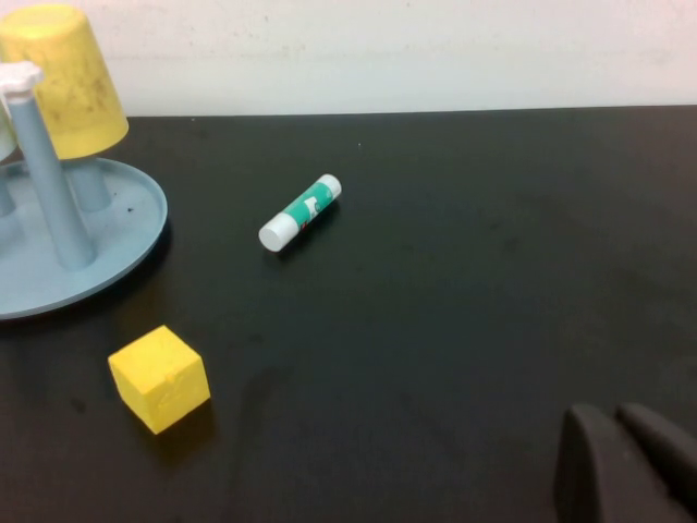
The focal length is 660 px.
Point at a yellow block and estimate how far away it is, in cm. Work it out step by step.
Location: (158, 371)
Opposite edges: (136, 340), (185, 414)
Size in pixels = sqrt((185 - 136)**2 + (414 - 340)**2) = 89 px
Physical size ~ 4.7 cm
Distance from the camera = focal length * physical size / size in pixels = 660 * 4.7 / 89 = 34.9 cm
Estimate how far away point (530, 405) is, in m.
0.36
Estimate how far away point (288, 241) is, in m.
0.46
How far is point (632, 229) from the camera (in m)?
0.48
